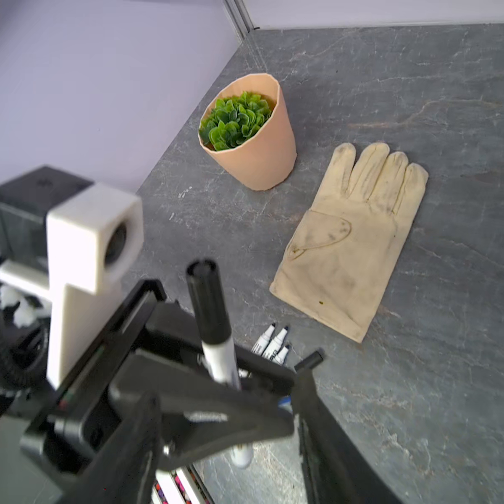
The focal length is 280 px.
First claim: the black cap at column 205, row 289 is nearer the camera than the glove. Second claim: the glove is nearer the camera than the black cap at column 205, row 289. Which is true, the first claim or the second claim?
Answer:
the first claim
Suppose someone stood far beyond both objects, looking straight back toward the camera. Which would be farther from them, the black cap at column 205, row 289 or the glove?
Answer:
the black cap
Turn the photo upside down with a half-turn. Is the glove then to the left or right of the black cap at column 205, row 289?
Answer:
left
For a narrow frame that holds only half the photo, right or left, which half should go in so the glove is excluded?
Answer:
left
